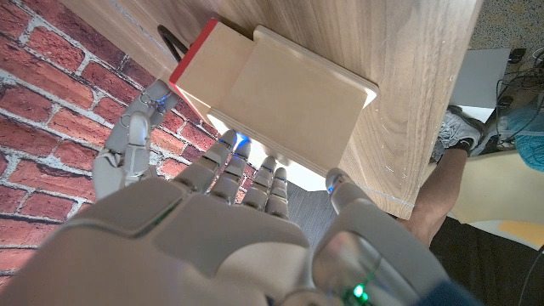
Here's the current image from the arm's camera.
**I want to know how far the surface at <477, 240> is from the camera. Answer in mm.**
~1729 mm

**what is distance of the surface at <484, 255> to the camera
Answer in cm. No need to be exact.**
~167 cm

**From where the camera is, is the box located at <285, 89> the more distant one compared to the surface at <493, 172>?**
No

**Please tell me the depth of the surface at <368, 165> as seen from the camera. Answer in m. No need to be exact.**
~0.41 m

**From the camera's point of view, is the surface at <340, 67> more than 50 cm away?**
No

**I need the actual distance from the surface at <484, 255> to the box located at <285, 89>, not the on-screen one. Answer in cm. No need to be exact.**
~249 cm

